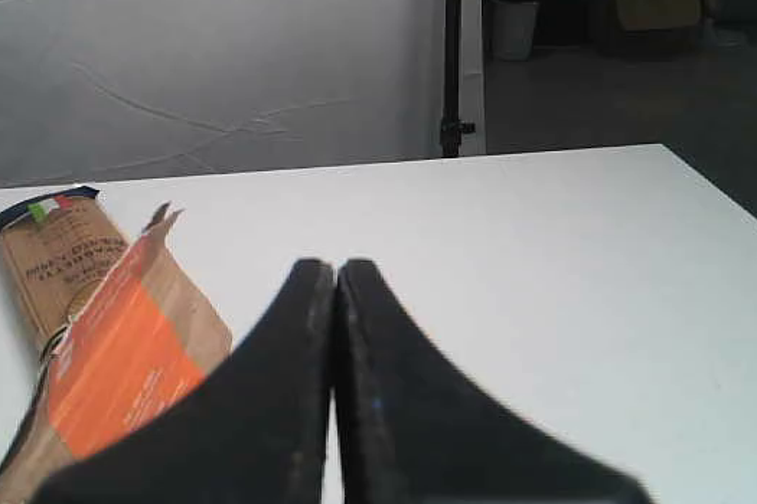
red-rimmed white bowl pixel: red-rimmed white bowl not found
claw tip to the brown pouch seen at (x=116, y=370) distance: 0.118 metres
